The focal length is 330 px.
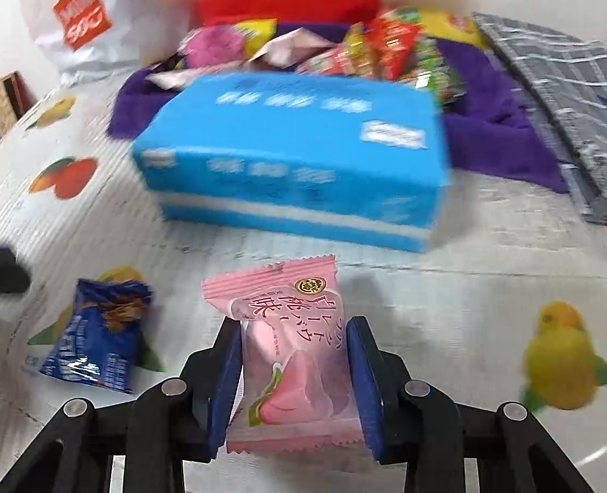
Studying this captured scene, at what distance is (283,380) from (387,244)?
9.8cm

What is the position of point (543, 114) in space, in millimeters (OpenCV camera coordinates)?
(218, -118, 226)

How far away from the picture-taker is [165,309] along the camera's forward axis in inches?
6.18

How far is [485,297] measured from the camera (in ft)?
0.503

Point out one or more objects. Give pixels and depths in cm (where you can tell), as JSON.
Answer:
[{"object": "purple cloth", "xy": [495, 124], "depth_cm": 18.8}, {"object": "grey checked cloth", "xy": [604, 110]}, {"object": "blue tissue box", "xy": [294, 158], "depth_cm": 13.7}, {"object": "white shopping bag", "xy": [82, 1], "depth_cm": 27.1}, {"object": "pink peach snack packet", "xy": [289, 358], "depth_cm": 9.8}, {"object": "fruit-print tablecloth", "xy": [478, 314], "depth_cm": 14.8}]

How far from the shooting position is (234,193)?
0.160 m

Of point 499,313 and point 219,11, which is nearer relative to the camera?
point 499,313

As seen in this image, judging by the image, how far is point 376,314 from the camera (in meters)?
0.152

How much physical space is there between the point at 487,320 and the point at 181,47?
320 mm

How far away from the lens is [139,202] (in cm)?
20.6

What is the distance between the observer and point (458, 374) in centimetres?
13.0

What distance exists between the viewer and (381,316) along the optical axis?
0.498 feet

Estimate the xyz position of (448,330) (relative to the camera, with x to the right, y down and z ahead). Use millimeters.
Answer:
(69, 40, 144)

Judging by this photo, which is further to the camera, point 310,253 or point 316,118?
point 310,253

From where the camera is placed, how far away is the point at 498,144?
192 millimetres

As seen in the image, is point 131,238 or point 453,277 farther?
point 131,238

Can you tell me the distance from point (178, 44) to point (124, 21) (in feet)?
0.282

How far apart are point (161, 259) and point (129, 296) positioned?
32 millimetres
